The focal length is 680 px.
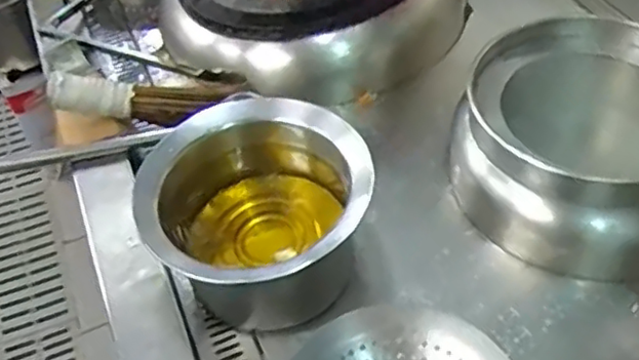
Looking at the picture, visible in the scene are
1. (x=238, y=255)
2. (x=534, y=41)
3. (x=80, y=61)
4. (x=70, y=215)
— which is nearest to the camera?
(x=238, y=255)

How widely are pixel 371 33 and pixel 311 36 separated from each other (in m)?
0.094

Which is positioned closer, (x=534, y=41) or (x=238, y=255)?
(x=238, y=255)

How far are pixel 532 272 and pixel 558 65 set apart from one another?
290 mm

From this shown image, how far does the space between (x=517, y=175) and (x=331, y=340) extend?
33.0 cm

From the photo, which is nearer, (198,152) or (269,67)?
(198,152)

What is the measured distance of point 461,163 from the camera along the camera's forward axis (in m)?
0.931

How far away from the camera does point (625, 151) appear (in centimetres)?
97.0

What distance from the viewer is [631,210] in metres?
0.794

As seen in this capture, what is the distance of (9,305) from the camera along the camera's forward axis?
1676 mm

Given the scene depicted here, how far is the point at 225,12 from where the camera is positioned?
1037 mm

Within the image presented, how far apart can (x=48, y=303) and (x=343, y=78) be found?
1.059 m

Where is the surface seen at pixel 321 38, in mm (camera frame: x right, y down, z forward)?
(3, -217, 1036)

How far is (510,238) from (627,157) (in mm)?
214

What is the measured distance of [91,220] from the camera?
932mm

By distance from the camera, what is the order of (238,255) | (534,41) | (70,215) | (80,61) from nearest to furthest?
1. (238,255)
2. (534,41)
3. (80,61)
4. (70,215)

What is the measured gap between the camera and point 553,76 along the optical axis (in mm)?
933

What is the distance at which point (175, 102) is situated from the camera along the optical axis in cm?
100.6

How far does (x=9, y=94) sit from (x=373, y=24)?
3.889 ft

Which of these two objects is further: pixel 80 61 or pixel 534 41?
pixel 80 61

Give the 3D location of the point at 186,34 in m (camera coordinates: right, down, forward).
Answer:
(-0.229, -0.250, 1.164)

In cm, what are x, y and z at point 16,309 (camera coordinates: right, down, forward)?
(-74.7, 31.9, 167.7)

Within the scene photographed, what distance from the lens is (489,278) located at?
859 mm
